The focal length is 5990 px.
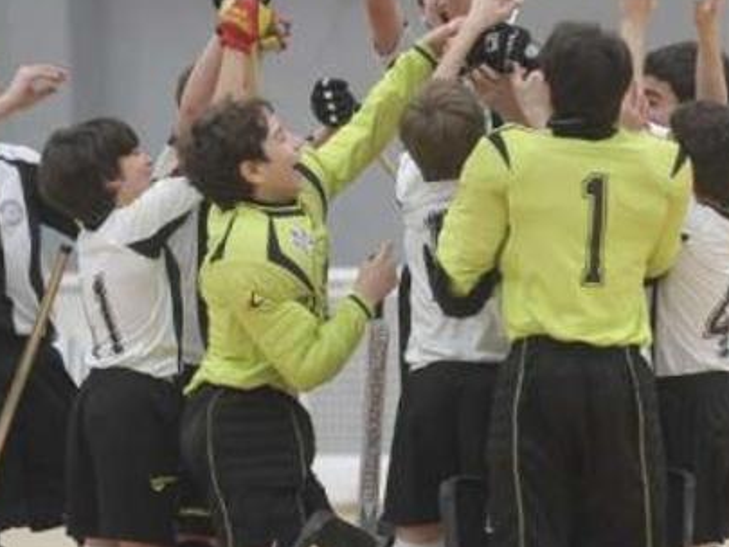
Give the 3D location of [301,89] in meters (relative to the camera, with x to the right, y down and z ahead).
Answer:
(-0.43, -1.26, 41.07)

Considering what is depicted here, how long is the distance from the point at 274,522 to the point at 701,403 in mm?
1118

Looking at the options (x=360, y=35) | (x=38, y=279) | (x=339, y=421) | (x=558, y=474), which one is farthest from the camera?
(x=360, y=35)

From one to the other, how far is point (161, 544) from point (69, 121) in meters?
26.8

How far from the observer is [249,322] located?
1485 cm

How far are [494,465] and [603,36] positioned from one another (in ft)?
3.47

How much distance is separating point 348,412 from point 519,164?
745 inches

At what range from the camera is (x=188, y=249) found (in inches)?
620

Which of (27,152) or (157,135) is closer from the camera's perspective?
(27,152)

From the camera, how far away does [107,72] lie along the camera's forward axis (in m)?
42.7

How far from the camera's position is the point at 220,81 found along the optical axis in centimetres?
1571

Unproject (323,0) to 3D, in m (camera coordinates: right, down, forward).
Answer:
(-0.28, -1.85, 40.79)

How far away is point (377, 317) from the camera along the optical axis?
15472mm

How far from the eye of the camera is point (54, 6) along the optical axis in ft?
138

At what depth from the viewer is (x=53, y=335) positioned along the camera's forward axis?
17.3 m

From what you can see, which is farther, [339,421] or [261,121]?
[339,421]

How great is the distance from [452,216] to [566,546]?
2.76 ft

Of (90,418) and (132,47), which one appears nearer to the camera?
(90,418)

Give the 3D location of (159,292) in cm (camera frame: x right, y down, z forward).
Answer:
(-54, 5, 1569)

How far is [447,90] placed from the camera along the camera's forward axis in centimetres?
1495

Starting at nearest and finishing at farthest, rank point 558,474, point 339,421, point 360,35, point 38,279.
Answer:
1. point 558,474
2. point 38,279
3. point 339,421
4. point 360,35

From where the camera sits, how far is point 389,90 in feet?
50.8

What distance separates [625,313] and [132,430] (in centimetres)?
171
